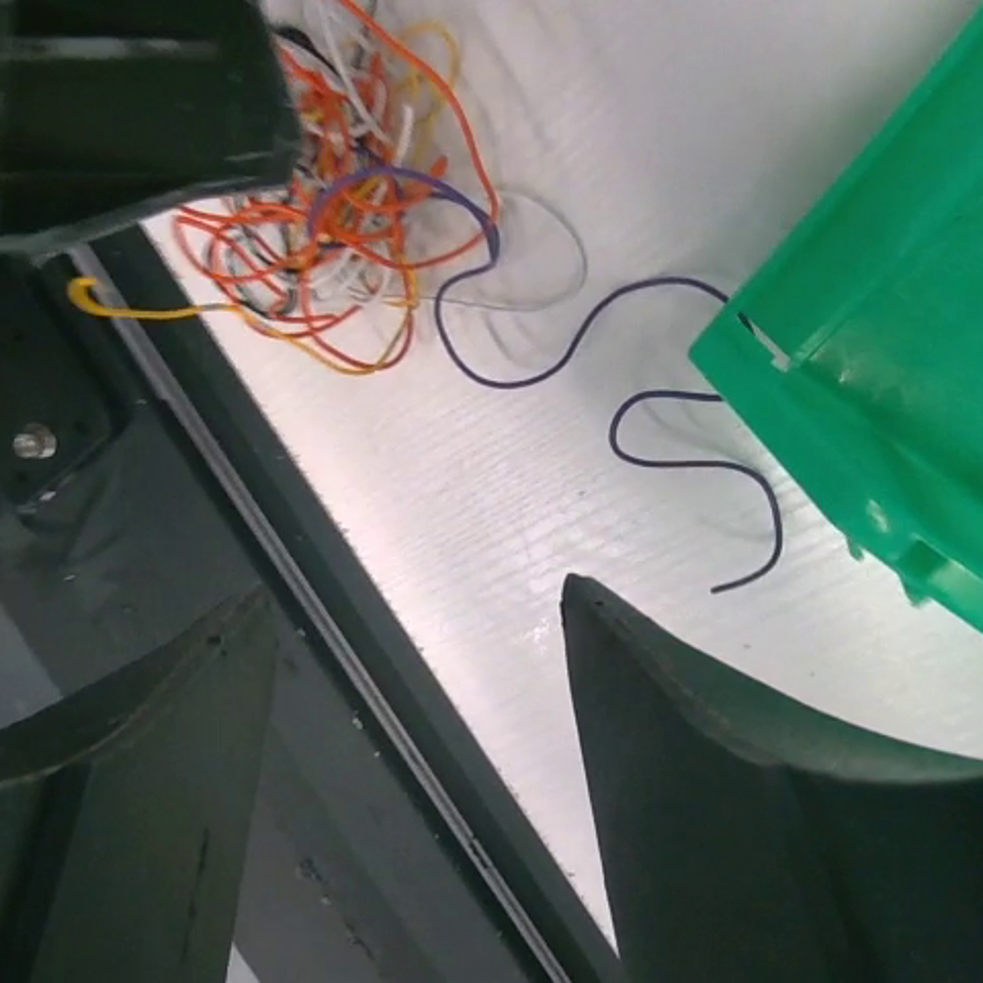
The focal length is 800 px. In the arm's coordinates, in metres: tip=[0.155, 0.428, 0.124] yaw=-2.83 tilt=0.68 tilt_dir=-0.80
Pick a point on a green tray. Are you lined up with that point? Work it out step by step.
Green tray: at (904, 373)
Spot straight below the gripper: (536, 465)
Gap right in the picture ≈ 0.099 m
Gap up in the picture ≈ 0.034 m
Picture right, in the arm's axes = (cos(yaw), sin(yaw)) = (cos(-2.83), sin(-2.83)) = (-0.952, -0.307)
Picture up, in the arm's axes = (-sin(yaw), cos(yaw)) = (0.307, -0.952)
Move = gap right × picture right + gap up × picture up = 0.099 × (-0.952, -0.307) + 0.034 × (0.307, -0.952) = (-0.084, -0.063) m
New position = tip + move = (0.155, 0.428) + (-0.084, -0.063) = (0.071, 0.365) m
Distance to move = √((-0.084)² + (-0.063)²) = 0.105 m
Lined up (within 0.02 m)? 0.105 ≥ 0.02, so no
